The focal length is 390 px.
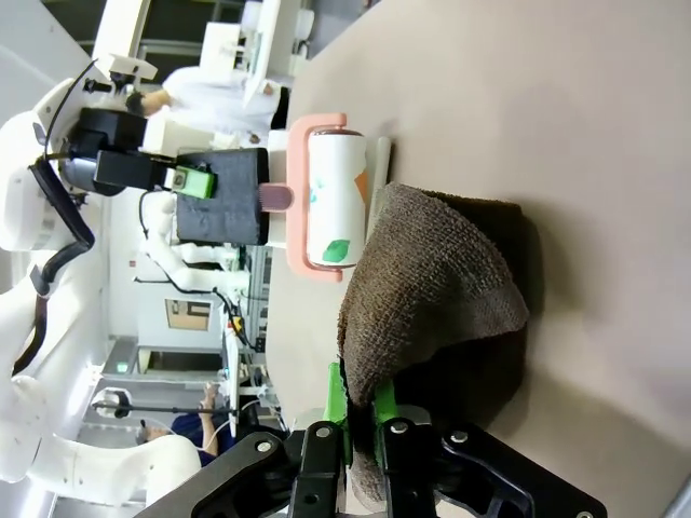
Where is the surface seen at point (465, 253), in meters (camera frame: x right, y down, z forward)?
(0.039, -0.004, 0.125)

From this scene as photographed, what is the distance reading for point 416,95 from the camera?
0.928ft

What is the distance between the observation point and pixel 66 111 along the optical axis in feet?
1.004

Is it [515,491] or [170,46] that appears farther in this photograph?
[170,46]

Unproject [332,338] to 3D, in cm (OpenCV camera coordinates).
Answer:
(-1.4, 8.0, 42.6)

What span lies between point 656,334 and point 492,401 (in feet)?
0.279

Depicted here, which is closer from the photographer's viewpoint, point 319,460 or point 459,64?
point 319,460

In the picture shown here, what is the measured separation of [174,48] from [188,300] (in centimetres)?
431.3

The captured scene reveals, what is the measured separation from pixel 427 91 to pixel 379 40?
0.422 feet

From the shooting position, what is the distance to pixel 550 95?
0.526 feet

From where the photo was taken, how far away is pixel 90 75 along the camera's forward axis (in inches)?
12.14

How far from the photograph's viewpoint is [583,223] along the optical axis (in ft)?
0.476

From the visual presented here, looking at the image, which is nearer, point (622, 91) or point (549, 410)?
point (622, 91)

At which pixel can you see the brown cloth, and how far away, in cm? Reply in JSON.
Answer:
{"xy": [432, 302], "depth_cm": 12.6}

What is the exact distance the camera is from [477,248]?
0.410 ft

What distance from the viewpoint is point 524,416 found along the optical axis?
0.546 ft

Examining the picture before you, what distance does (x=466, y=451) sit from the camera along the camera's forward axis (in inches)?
3.56

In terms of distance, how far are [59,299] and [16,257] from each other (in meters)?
1.111
